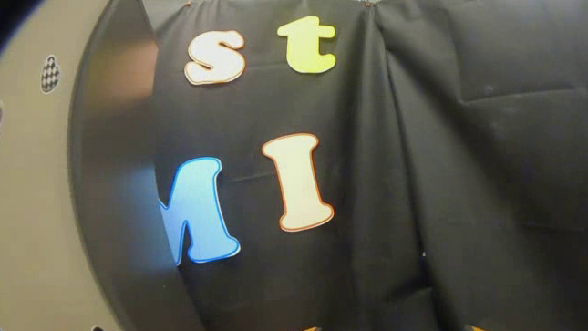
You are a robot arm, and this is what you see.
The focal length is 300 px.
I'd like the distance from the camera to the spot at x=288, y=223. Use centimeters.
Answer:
Roughly 81 cm.
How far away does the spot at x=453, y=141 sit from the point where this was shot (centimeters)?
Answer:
Roughly 65 cm.
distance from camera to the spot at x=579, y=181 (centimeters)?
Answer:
Roughly 37 cm.
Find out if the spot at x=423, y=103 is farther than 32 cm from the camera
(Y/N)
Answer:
Y.
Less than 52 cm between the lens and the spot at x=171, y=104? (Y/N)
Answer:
N.
